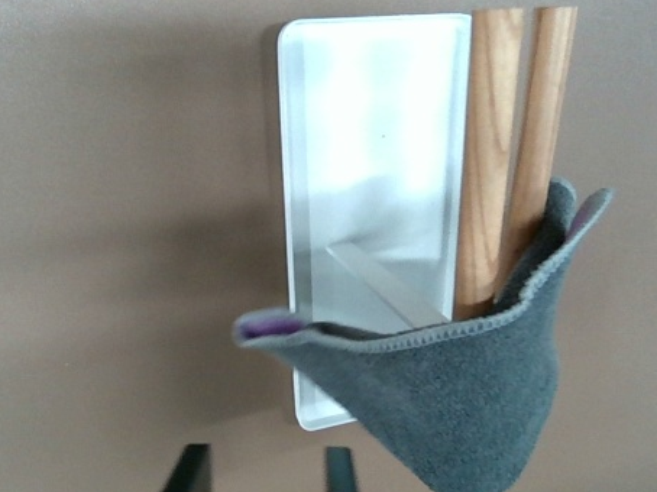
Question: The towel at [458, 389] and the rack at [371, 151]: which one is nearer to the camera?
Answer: the towel

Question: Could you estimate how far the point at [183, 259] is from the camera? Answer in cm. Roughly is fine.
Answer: 30 cm

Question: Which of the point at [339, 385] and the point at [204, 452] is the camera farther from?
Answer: the point at [339, 385]

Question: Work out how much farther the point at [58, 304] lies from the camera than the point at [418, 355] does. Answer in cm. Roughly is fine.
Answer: 8 cm

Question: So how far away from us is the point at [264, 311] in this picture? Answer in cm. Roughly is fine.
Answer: 32 cm

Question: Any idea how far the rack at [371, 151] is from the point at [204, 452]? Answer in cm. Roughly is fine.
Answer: 20 cm

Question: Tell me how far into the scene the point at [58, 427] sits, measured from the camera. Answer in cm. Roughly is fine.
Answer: 30 cm

